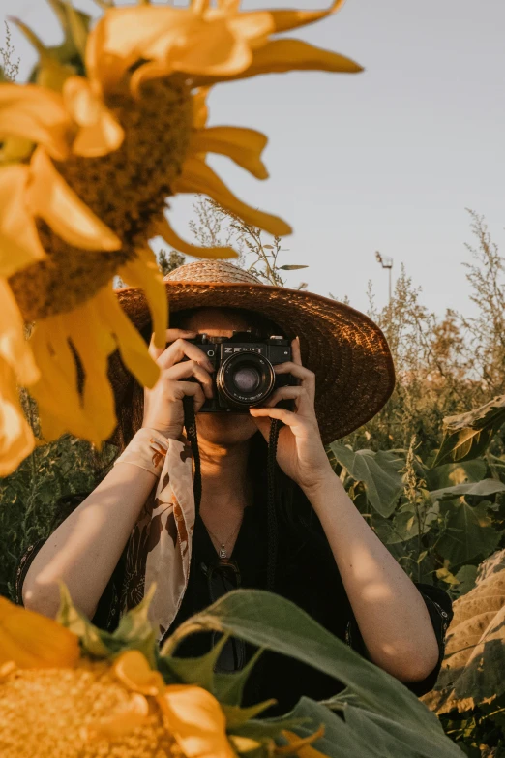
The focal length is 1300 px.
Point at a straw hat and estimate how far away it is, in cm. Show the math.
Location: (299, 315)
Opposite edges: (119, 289), (394, 384)
Size in pixels = √((394 - 119)² + (384 - 289)²) = 291 px
Physical size ≈ 42.1 cm
Depth = focal length · physical size / size in pixels = 1300 · 42.1 / 291 = 188.1 cm
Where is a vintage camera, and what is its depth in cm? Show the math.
Location: (244, 370)
Opposite edges: (199, 410), (290, 348)
Size in pixels = √((290 - 199)² + (410 - 348)²) = 110 px
Physical size ≈ 14.8 cm
Depth = focal length · physical size / size in pixels = 1300 · 14.8 / 110 = 174.9 cm
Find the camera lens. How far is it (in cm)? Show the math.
Location: (246, 379)
Opposite edges: (217, 386), (274, 372)
Size in pixels = √((274 - 217)² + (386 - 372)²) = 59 px
Physical size ≈ 7.9 cm
Depth = focal length · physical size / size in pixels = 1300 · 7.9 / 59 = 174.1 cm
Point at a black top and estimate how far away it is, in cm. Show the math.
Location: (290, 583)
Opposite edges: (23, 560), (441, 637)
Size in pixels = √((441 - 23)² + (637 - 560)²) = 425 px
Physical size ≈ 62.4 cm
Depth = focal length · physical size / size in pixels = 1300 · 62.4 / 425 = 190.9 cm
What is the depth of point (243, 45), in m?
0.835
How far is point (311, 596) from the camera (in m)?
1.919
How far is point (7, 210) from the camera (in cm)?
84.1
